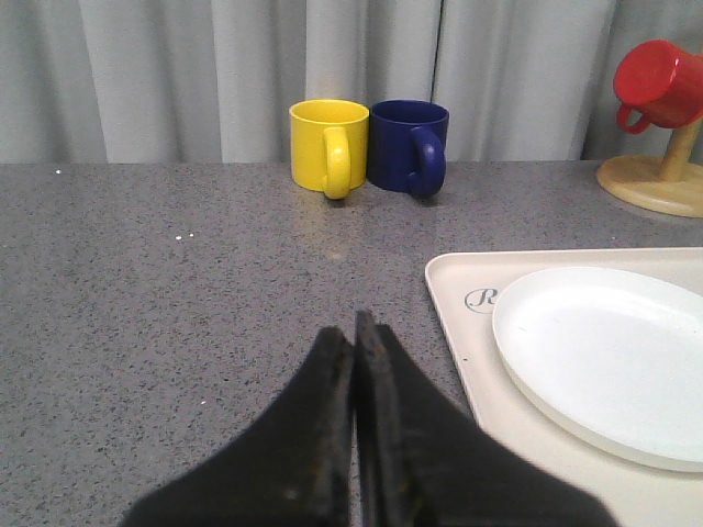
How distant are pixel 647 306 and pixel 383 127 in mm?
304

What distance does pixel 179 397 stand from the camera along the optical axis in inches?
13.29

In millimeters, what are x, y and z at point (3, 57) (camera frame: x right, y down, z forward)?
(-387, -201, 601)

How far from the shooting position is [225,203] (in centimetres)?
57.1

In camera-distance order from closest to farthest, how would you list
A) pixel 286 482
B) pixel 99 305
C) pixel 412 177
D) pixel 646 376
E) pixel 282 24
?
pixel 286 482 → pixel 646 376 → pixel 99 305 → pixel 412 177 → pixel 282 24

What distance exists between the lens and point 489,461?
0.068 meters

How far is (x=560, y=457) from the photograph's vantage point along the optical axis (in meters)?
0.307

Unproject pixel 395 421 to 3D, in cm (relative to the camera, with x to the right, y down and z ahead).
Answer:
(0.6, 2.7, 7.9)

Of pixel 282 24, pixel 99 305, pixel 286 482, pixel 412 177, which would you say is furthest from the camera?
pixel 282 24

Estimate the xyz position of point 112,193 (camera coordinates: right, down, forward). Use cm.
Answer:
(-25.9, -4.9, 58.6)

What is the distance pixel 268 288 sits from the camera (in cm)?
44.0

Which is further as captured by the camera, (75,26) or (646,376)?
(75,26)

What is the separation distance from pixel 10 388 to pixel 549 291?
38.7 cm

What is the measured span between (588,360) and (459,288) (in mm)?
112

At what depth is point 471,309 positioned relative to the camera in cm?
42.1

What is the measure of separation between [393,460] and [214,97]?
0.630 metres

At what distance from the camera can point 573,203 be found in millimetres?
592

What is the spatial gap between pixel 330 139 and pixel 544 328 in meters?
0.280

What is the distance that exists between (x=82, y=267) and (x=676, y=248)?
0.522 m

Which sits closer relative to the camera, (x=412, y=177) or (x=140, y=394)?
(x=140, y=394)

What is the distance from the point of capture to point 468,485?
0.062 metres

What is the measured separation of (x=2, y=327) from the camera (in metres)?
0.391
